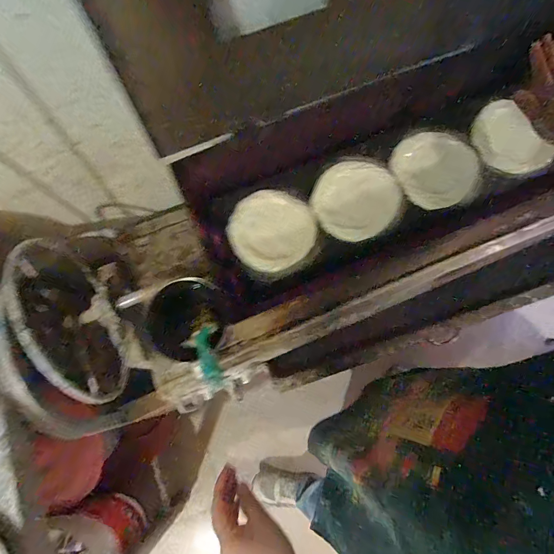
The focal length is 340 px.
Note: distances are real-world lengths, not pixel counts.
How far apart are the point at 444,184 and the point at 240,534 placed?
583 mm

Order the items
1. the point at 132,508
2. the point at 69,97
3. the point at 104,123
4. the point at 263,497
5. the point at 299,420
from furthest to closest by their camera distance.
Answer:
the point at 299,420 → the point at 263,497 → the point at 132,508 → the point at 104,123 → the point at 69,97

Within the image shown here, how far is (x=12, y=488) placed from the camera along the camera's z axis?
484 mm

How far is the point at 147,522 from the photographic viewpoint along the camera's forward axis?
3.292 ft

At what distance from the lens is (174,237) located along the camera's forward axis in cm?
70.1

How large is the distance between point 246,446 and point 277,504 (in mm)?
217

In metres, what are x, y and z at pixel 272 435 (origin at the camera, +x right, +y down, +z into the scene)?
(-0.018, 0.584, 1.264)

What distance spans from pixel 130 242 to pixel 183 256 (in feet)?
0.418

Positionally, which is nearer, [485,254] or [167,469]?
[485,254]

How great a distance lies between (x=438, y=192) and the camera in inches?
22.94

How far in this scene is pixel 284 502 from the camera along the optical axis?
1.074 meters

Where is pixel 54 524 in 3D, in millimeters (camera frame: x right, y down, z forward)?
(-506, 562, 778)

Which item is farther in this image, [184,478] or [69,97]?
[184,478]

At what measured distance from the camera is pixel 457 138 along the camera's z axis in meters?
0.591

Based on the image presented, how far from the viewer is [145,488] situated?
1.057m

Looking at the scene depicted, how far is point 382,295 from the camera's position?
2.235 ft

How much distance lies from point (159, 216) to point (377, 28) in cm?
51.4

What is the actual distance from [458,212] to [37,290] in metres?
0.728

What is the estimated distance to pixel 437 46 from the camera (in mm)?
454

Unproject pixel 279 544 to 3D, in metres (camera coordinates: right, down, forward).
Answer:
(0.003, 0.289, 0.369)

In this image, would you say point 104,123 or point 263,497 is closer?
point 104,123

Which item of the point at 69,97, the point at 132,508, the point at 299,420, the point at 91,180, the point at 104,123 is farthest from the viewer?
the point at 299,420

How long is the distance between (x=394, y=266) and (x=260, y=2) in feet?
1.587
